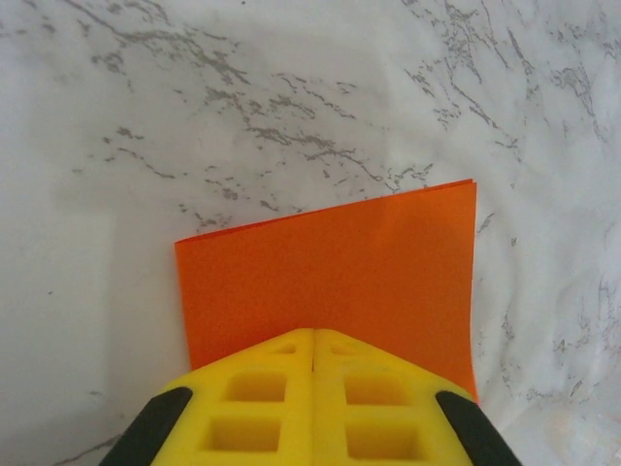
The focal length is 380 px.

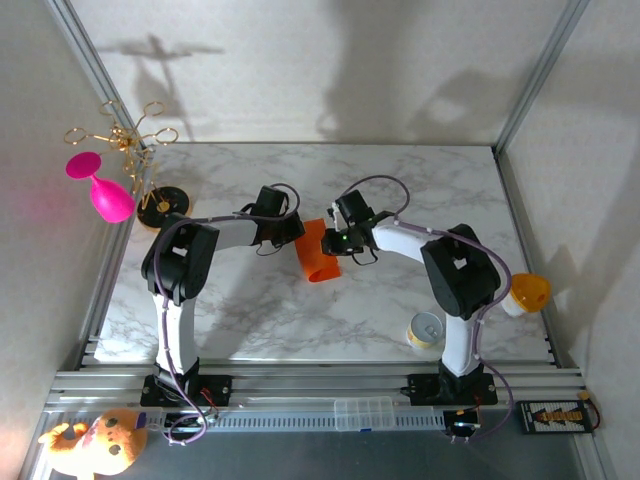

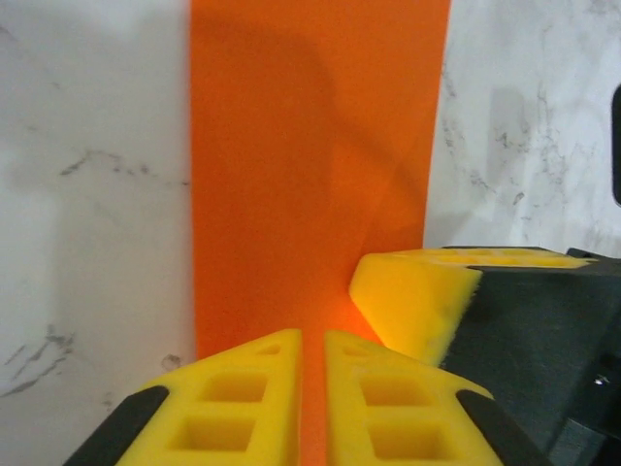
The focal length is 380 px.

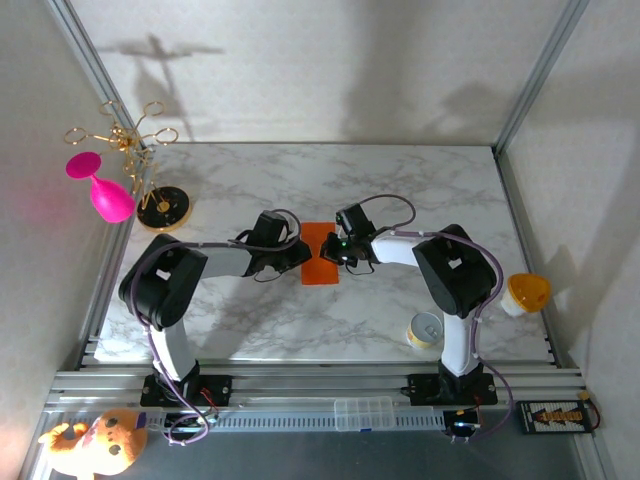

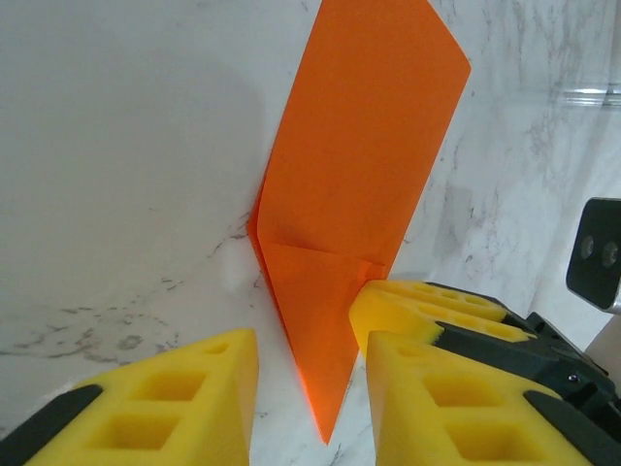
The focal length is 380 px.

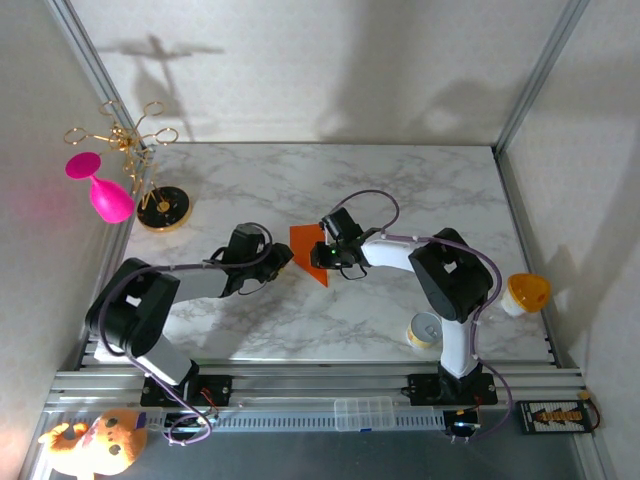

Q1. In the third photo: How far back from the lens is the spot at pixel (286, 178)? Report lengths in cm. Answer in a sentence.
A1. Its depth is about 10.1 cm.

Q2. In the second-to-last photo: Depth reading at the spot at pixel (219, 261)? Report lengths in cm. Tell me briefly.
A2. 10.9 cm, roughly.

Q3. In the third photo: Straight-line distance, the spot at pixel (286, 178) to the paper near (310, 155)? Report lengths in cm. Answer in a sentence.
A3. They're about 1.0 cm apart.

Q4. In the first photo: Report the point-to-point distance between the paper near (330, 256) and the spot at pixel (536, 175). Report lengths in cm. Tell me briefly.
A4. Best guess: 10.4 cm.

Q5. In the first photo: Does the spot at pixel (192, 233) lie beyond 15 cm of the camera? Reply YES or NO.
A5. NO

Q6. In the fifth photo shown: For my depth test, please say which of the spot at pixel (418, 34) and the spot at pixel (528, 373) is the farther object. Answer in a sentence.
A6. The more distant is the spot at pixel (418, 34).

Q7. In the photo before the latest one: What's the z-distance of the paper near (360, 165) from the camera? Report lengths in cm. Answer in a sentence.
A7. The depth is 14.8 cm.

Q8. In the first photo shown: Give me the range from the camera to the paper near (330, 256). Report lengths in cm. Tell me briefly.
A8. Maybe 9.3 cm.

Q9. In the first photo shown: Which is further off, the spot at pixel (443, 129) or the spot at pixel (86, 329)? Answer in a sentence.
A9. The spot at pixel (443, 129) is farther.

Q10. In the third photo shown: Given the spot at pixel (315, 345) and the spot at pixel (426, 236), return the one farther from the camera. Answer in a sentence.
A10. The spot at pixel (426, 236) sits farther back.

